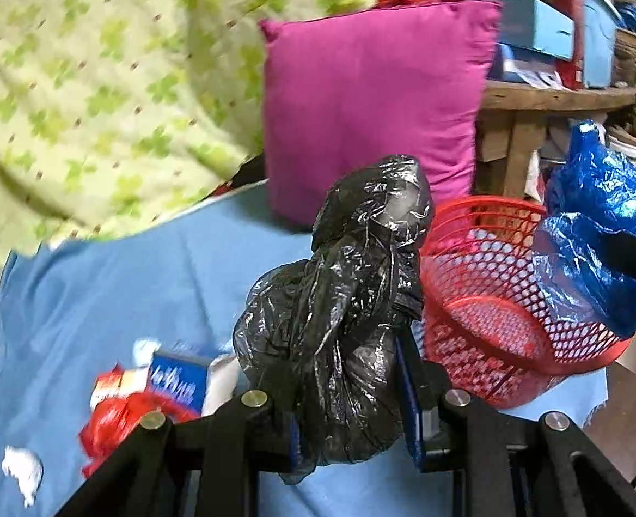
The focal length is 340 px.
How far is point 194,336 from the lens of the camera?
41.3 cm

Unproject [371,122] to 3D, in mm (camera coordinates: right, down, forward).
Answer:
(64, -170, 392)

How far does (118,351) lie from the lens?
1.354 feet

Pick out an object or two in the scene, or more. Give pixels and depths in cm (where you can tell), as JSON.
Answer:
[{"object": "blue bag", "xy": [595, 234], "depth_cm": 9.9}, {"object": "blue-and-white carton", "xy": [176, 378], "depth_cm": 27.2}, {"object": "magenta square cushion", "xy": [372, 109], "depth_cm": 38.5}, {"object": "red plastic bag", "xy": [128, 420], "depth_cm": 24.5}, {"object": "red mesh plastic basket", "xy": [481, 256]}, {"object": "crumpled black plastic bag", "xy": [344, 305], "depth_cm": 9.8}]

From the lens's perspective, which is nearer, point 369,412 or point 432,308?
point 369,412

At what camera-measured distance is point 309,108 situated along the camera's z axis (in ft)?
1.428

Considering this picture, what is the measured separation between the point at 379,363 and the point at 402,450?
0.756 ft

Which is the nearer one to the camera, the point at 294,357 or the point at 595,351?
the point at 294,357

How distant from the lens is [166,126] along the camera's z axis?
844 millimetres

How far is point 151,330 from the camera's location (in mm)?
440

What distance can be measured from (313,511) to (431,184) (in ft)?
1.259

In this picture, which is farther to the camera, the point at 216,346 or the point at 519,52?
the point at 519,52

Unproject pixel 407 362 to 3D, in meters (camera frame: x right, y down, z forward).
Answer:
(0.026, 0.031, 0.093)

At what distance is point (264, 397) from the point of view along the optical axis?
80 millimetres

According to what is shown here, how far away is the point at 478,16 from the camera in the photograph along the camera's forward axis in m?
0.281

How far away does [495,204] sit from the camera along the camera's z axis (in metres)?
0.344

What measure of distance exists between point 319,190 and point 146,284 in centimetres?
34.4

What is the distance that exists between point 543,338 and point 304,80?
47.4 cm
